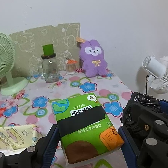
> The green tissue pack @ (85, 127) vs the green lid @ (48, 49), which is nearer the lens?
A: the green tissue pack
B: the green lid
A
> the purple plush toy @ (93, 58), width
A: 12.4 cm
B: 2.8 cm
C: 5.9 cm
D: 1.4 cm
A
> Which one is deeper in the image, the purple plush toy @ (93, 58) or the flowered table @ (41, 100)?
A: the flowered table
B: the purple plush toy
B
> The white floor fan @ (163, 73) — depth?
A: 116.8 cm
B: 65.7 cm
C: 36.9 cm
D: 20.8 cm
B
